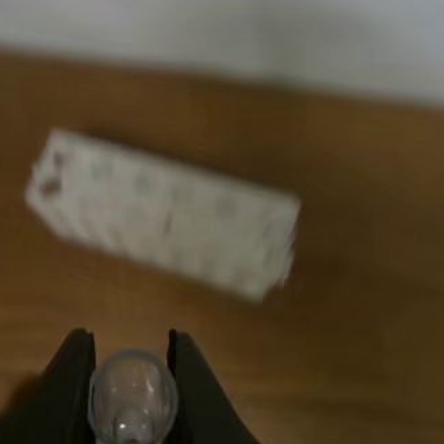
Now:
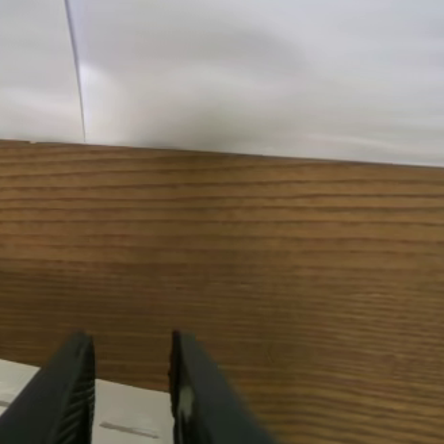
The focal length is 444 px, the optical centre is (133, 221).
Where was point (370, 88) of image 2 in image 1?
[417, 93]
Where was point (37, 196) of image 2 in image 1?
[198, 141]
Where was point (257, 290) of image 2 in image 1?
[326, 208]
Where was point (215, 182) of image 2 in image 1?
[309, 140]
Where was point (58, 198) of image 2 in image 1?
[211, 143]
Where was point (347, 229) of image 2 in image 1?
[389, 177]
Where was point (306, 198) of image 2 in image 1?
[366, 156]
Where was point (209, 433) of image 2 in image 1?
on the gripper
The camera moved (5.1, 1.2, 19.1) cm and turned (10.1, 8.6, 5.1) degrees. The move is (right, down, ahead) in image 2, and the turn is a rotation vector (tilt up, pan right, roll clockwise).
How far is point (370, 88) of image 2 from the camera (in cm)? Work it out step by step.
In image 1: (417, 93)
Lens distortion: small
Without the rotation = (417, 93) rotated by (-10.1, -8.6, -5.1) degrees = (315, 162)
Parallax in y = 162 - 88 = 74 px
Pixels from centre = 162 - 221 = -59 px
Depth = (focal length × move down - pixels from centre × move ahead) / parallax = (444 × 1.2 - (-59) × 19.1) / 74 = (532.8 - (-1126.9)) / 74 = 1659.7 / 74 = 22.4 cm
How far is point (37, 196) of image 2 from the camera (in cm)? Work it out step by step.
In image 1: (198, 141)
Lens distortion: small
Without the rotation = (198, 141) rotated by (-10.1, -8.6, -5.1) degrees = (127, 218)
Parallax in x = 127 - 37 = 90 px
Pixels from centre = 127 - 133 = -6 px
Depth = (focal length × move right - pixels from centre × move ahead) / parallax = (444 × 5.1 - (-6) × 19.1) / 90 = (2264.4 - (-114.6)) / 90 = 2379 / 90 = 26.4 cm
